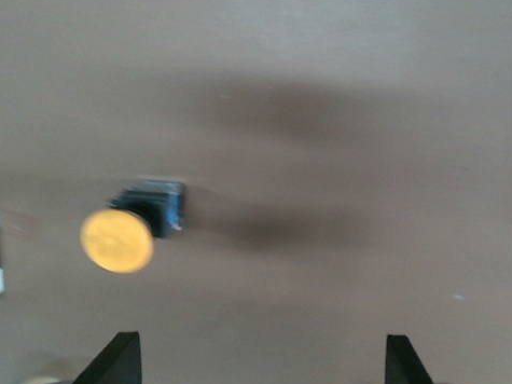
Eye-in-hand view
the yellow button @ <115, 235> aperture needed:
4.0 cm
